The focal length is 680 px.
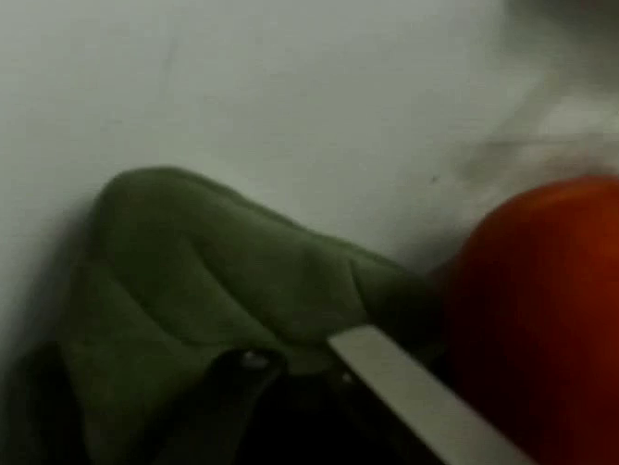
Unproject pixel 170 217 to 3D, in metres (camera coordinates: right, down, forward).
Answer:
(-0.028, -0.003, 0.144)

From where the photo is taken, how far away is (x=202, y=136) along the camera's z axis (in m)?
0.15

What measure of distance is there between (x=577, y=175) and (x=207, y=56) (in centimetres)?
8.5

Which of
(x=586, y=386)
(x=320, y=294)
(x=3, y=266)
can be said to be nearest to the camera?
(x=586, y=386)

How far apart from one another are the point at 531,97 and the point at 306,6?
0.168 ft

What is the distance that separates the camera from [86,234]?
158mm

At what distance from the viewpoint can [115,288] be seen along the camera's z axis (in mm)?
145

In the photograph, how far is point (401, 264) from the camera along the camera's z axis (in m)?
0.16

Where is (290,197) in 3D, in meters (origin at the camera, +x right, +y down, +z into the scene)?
(-0.004, -0.008, 0.153)

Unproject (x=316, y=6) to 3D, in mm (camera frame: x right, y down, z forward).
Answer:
(2, -46, 139)

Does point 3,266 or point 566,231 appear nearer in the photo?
point 566,231

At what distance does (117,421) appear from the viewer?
140mm

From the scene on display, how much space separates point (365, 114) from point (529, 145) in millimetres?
37

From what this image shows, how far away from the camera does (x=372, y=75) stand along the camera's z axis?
143 millimetres

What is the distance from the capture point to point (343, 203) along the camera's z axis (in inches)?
6.01

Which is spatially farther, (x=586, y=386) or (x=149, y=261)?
(x=149, y=261)

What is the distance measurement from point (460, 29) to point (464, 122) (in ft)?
0.07

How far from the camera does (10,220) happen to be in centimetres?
15.8

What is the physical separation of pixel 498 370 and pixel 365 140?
5.8cm

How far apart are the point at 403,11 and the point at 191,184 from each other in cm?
5.6

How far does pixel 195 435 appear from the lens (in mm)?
102

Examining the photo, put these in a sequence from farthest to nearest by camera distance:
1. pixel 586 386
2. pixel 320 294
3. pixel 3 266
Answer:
1. pixel 3 266
2. pixel 320 294
3. pixel 586 386

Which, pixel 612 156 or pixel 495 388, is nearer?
pixel 495 388
